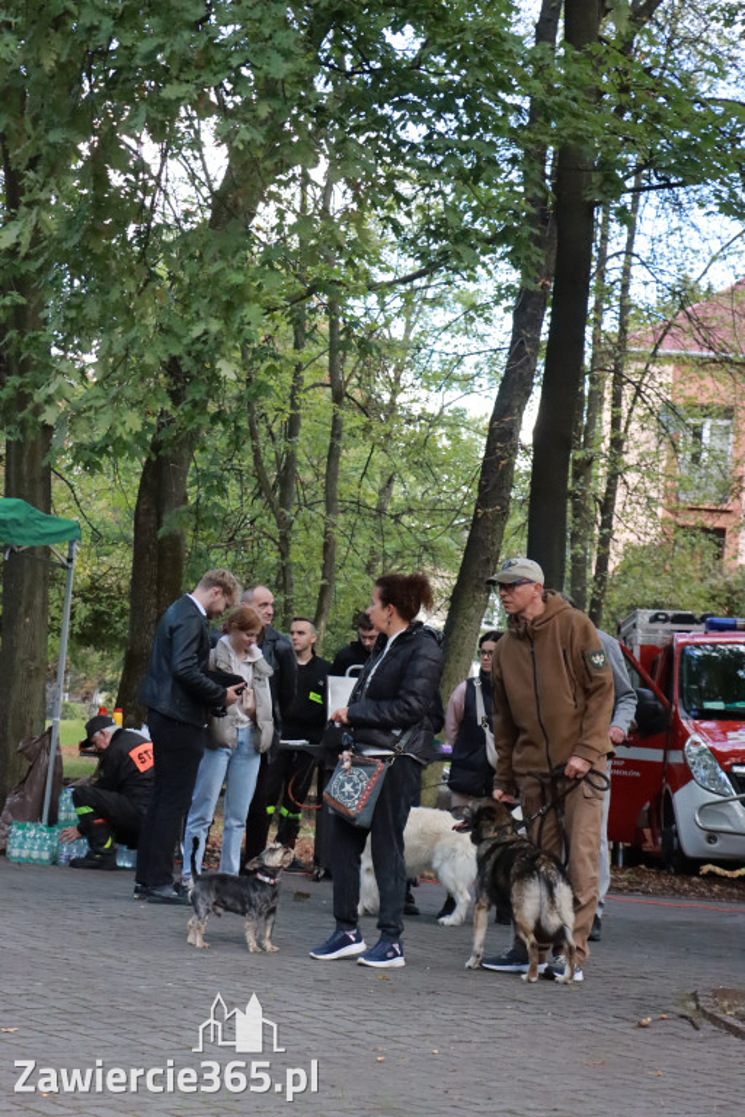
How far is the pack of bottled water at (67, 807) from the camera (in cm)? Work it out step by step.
Edges: (67, 786), (67, 827)
Real size ≈ 34.2 cm
Size in the image = 827 - 786 = 41 px
Focal length ≈ 1590 px
Distance from the camera = focal length * real size / size in the image = 1590 * 34.2 / 41 = 1326.3 cm
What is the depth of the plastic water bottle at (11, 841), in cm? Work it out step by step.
Edges: (14, 821), (10, 861)
Real size ≈ 33.0 cm
Size in the image = sqrt((14 - 10)^2 + (861 - 821)^2) = 40 px
Distance from the camera = focal length * real size / size in the image = 1590 * 33.0 / 40 = 1311.8 cm
